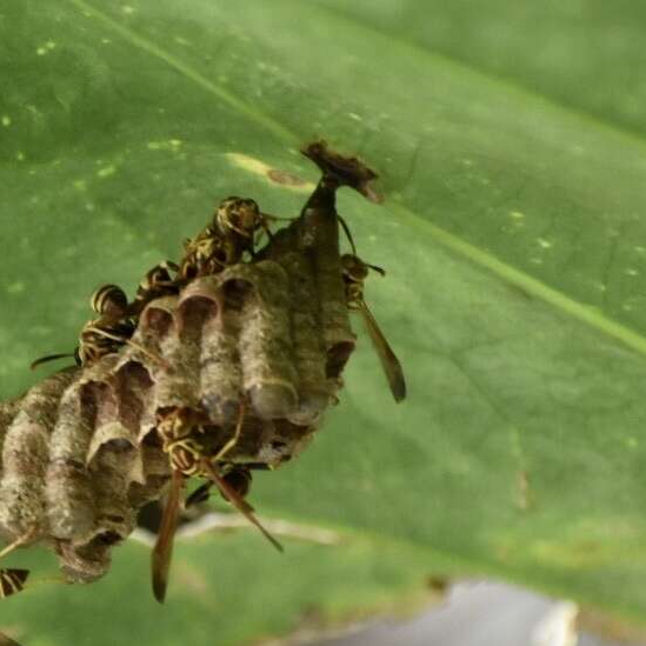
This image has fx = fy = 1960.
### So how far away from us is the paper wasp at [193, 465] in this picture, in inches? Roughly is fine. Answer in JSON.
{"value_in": 6}

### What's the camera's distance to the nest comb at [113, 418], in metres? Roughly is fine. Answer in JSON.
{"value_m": 0.15}

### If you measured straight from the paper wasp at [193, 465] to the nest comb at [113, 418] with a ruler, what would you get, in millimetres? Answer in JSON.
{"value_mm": 10}

